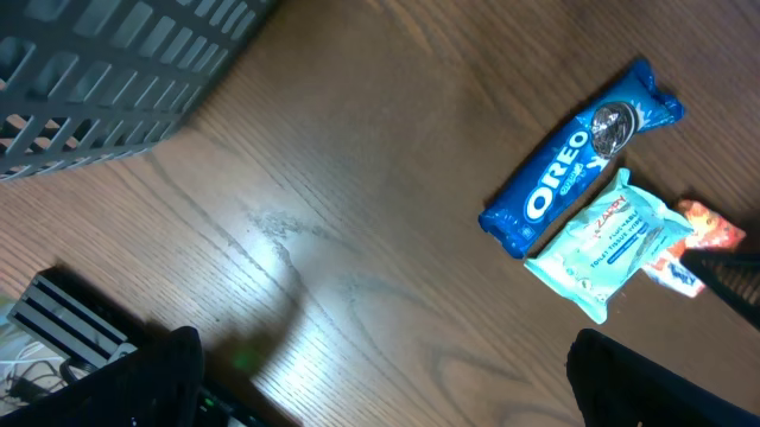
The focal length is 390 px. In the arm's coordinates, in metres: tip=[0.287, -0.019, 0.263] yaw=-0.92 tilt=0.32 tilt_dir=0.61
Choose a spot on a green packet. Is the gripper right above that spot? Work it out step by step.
Green packet: at (626, 227)
Going straight down, the gripper lands at: (378, 210)
Gap right in the picture ≈ 0.210 m
Gap up in the picture ≈ -0.007 m
Picture right, in the arm's axes = (cos(yaw), sin(yaw)) = (cos(-0.92), sin(-0.92)) = (0.606, -0.796)
Picture up, in the arm's axes = (-sin(yaw), cos(yaw)) = (0.796, 0.606)
Move = gap right * picture right + gap up * picture up = 0.210 * (0.606, -0.796) + (-0.007) * (0.796, 0.606) = (0.122, -0.171) m
New position = tip + move = (0.287, -0.019) + (0.122, -0.171) = (0.409, -0.190) m
Length of the move = sqrt(0.122^2 + (-0.171)^2) = 0.210 m
Lined up (within 0.02 m)? 0.210 >= 0.02, so no
